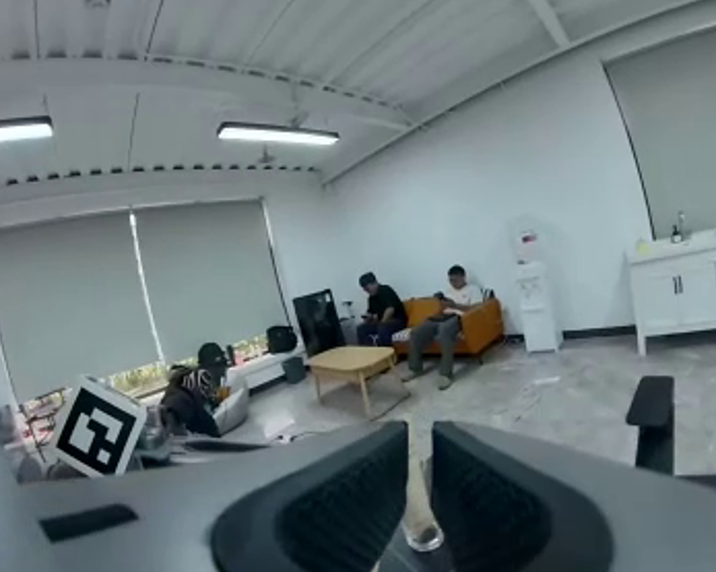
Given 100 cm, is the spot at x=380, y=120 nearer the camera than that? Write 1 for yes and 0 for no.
0
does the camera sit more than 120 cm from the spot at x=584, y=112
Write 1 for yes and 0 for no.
1
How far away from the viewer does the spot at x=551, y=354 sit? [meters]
2.407 m.
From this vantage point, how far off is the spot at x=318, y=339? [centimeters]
That's 403.8 cm.
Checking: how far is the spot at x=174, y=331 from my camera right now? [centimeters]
Somewhere near 367.2 cm.
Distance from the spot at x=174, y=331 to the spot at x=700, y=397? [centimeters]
Looks like 487.2 cm.
